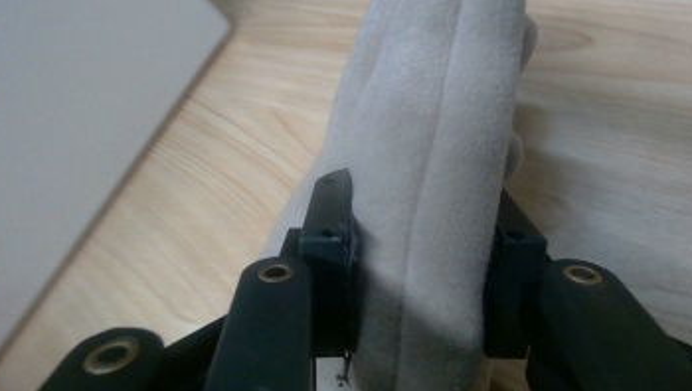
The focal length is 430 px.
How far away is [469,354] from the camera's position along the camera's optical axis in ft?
0.247

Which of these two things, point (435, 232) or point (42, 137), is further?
point (42, 137)

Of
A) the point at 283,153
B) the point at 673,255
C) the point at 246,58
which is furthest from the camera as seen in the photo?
the point at 246,58

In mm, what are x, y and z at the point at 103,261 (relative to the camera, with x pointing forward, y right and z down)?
(221, -122, 33)

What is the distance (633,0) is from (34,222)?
0.275m

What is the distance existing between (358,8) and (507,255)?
17.5 centimetres

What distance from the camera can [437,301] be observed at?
7.4cm

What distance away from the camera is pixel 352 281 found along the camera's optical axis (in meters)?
0.081

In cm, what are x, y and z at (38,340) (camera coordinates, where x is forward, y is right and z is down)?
(21.8, -15.2, 7.2)

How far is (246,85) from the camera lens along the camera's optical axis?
0.229 m

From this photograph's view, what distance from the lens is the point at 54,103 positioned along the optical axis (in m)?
0.205

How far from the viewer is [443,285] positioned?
0.074 meters

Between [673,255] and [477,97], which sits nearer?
[477,97]

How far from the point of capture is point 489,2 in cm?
6.9

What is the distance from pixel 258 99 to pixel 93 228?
0.379 ft

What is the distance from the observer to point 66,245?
0.230 m

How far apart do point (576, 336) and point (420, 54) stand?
0.168 feet

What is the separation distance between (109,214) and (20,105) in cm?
6.7

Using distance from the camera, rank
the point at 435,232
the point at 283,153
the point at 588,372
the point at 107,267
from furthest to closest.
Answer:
the point at 107,267 > the point at 283,153 > the point at 435,232 > the point at 588,372

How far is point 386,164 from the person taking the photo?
0.080 meters

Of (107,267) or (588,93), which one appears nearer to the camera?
(588,93)

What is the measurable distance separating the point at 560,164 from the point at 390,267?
8.2 cm

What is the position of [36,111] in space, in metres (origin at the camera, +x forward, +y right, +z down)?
(0.201, -0.143, -0.039)
